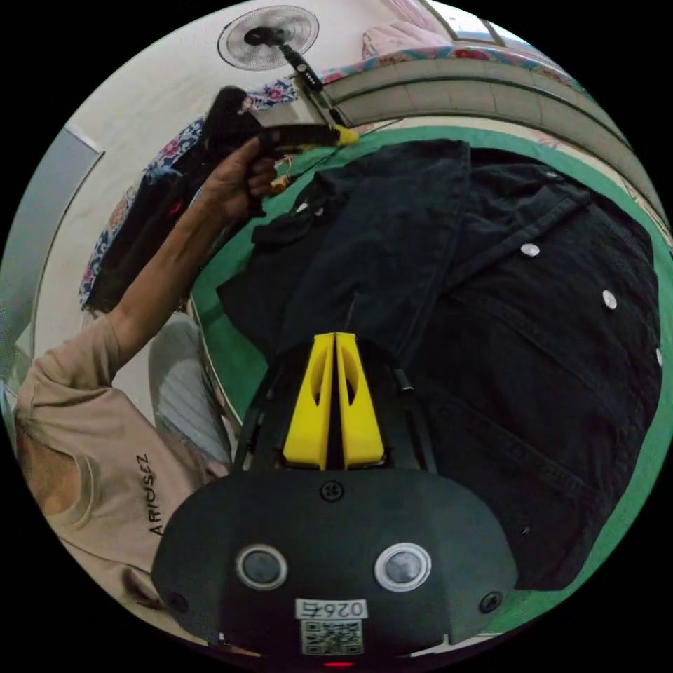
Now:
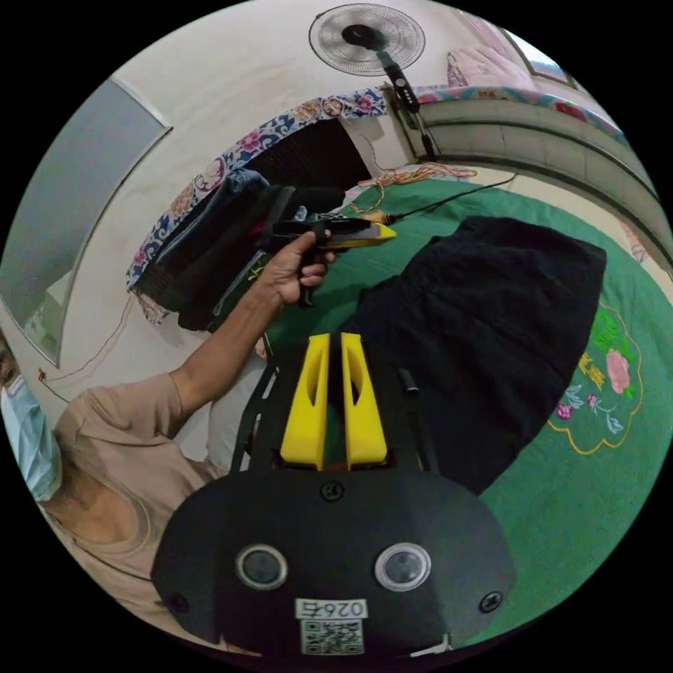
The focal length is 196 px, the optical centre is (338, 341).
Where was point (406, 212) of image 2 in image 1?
[301, 170]
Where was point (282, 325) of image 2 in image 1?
[203, 285]
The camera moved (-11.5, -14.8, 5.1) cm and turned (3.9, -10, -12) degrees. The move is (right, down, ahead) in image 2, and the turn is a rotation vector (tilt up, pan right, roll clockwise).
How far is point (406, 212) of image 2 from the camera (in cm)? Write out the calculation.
Same point in image 1: (301, 170)
Lens distortion: too large to triangulate
Depth ≈ 48.1 cm
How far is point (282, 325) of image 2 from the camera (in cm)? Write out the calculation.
Same point in image 1: (203, 285)
Lens distortion: too large to triangulate
Depth ≈ 47.8 cm
